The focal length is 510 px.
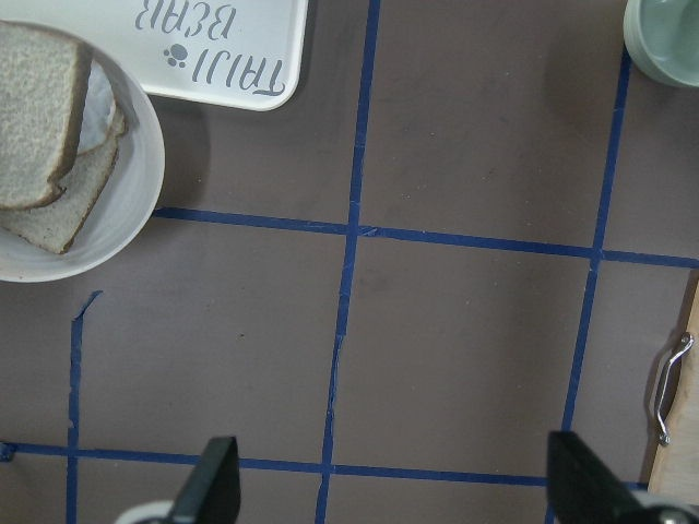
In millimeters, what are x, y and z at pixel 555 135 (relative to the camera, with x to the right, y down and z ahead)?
(192, -119, 479)

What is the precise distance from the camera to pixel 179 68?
0.450m

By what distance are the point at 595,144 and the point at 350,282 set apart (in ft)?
0.878

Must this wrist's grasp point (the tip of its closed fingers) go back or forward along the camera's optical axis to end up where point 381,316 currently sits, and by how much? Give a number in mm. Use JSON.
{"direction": "forward", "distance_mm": 333}

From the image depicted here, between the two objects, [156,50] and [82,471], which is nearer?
[156,50]

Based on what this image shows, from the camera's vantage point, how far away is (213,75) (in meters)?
0.452

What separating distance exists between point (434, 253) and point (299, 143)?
0.163 meters

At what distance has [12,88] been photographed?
0.377 metres

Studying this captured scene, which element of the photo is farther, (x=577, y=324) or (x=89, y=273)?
(x=577, y=324)

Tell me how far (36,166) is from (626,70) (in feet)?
1.708

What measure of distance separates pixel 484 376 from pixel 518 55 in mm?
308

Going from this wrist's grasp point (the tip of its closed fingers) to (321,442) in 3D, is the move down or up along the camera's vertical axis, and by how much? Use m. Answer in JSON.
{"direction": "down", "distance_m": 0.123}

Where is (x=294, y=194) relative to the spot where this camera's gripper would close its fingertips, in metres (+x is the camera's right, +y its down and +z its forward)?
(-0.065, -0.120, 0.312)

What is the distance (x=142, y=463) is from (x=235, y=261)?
222mm

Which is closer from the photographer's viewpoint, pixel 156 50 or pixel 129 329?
pixel 156 50

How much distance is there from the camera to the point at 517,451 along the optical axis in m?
0.521

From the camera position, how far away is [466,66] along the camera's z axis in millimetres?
465

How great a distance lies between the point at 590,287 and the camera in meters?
0.502

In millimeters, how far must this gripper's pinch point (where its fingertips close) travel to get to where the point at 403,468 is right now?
390

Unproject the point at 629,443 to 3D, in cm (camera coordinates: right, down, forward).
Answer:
(28.9, 18.9, 52.7)

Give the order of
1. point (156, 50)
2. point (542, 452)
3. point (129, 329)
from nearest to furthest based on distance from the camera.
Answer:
point (156, 50) → point (129, 329) → point (542, 452)

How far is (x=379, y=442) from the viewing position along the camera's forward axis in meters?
0.511

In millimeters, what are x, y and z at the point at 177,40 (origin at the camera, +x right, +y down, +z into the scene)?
(-153, -195, 447)

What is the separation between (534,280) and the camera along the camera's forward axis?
0.497m

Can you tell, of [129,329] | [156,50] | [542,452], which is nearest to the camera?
[156,50]

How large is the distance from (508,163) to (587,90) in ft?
0.325

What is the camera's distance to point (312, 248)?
480 mm
